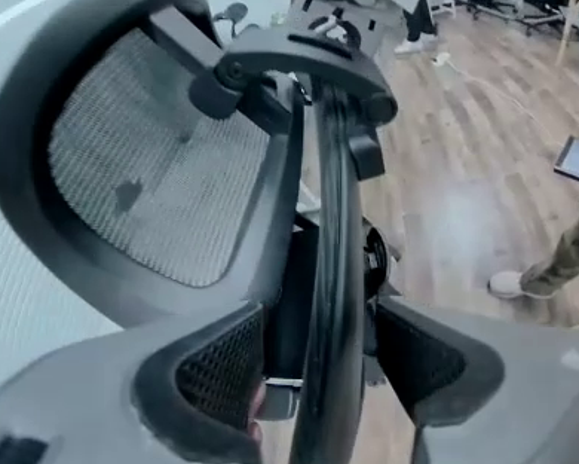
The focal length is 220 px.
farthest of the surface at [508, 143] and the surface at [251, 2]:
the surface at [251, 2]
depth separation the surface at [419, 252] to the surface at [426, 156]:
15.3cm
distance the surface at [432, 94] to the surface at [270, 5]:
192.6cm
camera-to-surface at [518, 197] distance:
76.9cm
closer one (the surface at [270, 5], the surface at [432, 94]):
the surface at [432, 94]
